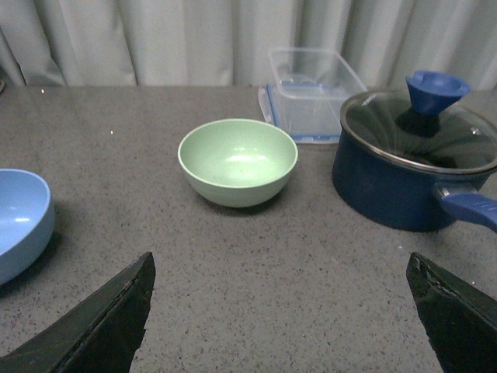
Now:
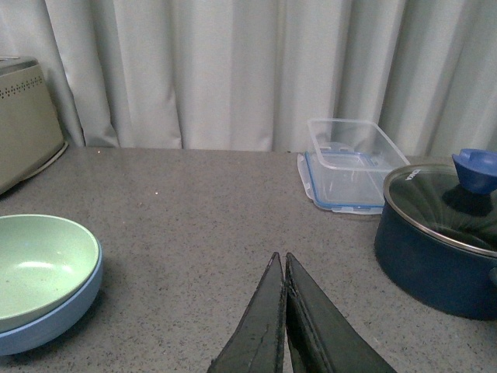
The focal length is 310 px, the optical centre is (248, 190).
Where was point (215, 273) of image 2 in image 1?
[177, 207]
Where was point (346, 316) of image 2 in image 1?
[304, 237]
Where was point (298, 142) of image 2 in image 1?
[259, 75]
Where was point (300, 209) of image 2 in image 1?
hidden
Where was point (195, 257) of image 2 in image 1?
[156, 193]
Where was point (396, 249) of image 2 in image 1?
[351, 173]
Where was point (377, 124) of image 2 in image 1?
[339, 53]
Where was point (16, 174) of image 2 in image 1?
out of view
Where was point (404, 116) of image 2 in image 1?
[366, 44]
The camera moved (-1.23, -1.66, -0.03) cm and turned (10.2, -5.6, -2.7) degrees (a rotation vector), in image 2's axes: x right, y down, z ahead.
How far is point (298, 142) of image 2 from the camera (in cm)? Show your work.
Match in image 1: (259, 75)
Lens distortion: small
Corrected for the turn = (259, 75) rotated by (-10.2, 5.6, 2.7) degrees = (292, 135)
Shift in y = 135 − 142 = -7 px, too small to triangulate
Estimated depth ≈ 68.5 cm
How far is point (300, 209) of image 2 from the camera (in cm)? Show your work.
Match in image 1: hidden, so can't triangulate
Estimated depth ≈ 49.2 cm
